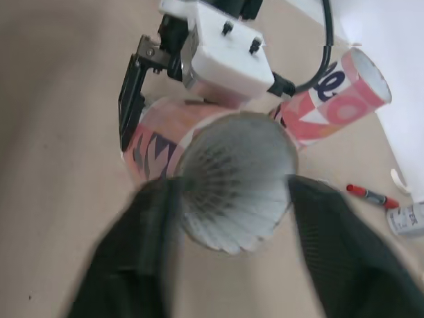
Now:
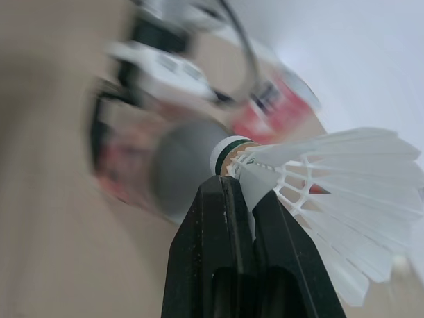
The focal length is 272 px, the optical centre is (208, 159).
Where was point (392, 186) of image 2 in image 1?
out of view
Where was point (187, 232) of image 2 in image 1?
on the gripper
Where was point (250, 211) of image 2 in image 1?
on the gripper
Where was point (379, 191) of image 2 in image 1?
out of view
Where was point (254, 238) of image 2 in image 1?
on the gripper
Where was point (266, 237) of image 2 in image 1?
on the gripper
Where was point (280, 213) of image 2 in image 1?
on the gripper
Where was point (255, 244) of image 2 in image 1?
on the gripper
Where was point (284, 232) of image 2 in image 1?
on the gripper
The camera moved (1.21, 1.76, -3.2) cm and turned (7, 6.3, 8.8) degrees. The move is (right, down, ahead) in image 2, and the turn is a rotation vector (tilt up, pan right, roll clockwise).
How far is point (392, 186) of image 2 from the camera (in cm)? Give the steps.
In image 1: out of view, so can't triangulate
Depth by eye ≈ 11.3 cm
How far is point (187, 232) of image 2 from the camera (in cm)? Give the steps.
In image 1: it moves with the camera, so can't triangulate
Depth by eye ≈ 6.6 cm
